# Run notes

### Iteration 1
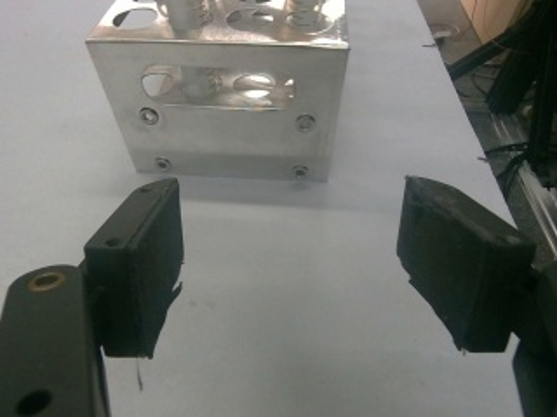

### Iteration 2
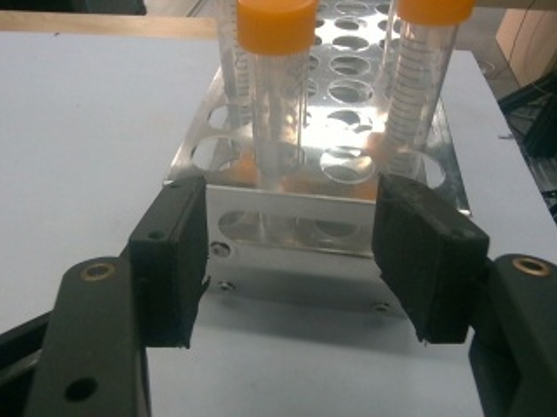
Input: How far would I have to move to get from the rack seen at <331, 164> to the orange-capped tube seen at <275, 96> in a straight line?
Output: 1.4 inches
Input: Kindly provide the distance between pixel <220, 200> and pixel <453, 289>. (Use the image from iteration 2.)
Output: 3.1 inches
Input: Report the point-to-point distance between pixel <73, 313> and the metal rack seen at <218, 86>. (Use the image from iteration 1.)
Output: 4.8 inches
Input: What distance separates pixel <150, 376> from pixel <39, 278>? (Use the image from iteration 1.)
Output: 3.2 inches
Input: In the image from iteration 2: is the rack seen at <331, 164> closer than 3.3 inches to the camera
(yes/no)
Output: No
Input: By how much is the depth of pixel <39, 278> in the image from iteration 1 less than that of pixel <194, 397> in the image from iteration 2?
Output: 3.2 inches
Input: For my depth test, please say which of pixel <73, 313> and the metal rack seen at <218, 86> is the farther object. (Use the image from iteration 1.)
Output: The metal rack seen at <218, 86>
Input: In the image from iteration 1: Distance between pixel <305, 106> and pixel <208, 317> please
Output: 3.7 inches
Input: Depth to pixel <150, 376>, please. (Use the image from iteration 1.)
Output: 5.3 inches
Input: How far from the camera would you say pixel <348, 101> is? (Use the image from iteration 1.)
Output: 9.4 inches
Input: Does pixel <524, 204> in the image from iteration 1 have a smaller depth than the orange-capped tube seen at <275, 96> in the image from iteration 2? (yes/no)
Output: No
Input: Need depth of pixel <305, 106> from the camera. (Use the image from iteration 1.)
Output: 6.2 inches
